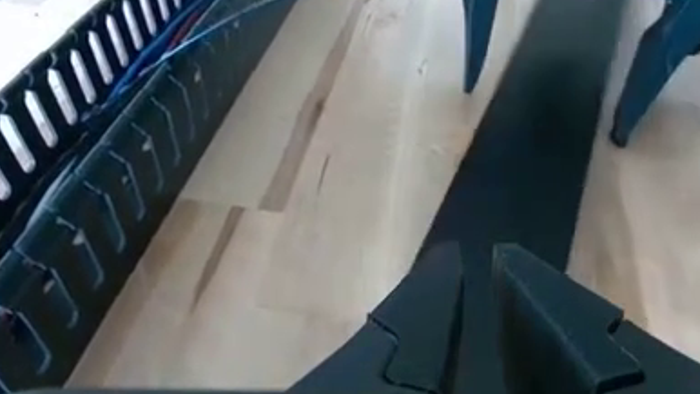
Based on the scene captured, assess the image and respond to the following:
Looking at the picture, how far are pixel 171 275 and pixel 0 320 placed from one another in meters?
0.058

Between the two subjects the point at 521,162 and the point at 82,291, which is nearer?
the point at 82,291

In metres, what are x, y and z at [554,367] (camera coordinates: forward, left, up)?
(0.069, -0.025, -0.021)

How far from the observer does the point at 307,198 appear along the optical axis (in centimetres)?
23.6

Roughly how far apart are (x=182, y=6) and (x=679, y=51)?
239 millimetres

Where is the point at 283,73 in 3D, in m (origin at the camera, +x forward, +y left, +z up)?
(0.296, 0.032, 0.061)

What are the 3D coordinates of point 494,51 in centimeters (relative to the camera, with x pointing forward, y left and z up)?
(31.0, -7.9, 7.9)

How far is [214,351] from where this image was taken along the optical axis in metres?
0.191

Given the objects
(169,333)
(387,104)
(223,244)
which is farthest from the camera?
(387,104)

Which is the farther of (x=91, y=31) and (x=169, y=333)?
(x=91, y=31)

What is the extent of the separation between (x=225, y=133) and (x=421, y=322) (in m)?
0.206

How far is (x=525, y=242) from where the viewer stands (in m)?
0.216

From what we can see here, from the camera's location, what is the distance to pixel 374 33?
32.2 cm

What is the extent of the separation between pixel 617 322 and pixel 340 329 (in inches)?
5.22

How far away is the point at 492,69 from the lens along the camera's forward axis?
0.976 ft

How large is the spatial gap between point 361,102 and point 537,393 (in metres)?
0.217

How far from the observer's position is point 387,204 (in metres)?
0.233

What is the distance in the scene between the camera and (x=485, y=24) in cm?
26.6

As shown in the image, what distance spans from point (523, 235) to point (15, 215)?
18.3 cm

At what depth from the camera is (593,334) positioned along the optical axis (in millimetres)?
67

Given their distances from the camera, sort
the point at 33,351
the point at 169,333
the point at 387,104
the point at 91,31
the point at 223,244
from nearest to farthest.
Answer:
1. the point at 33,351
2. the point at 169,333
3. the point at 223,244
4. the point at 91,31
5. the point at 387,104

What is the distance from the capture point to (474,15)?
26.3cm

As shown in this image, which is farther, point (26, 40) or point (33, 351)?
point (26, 40)
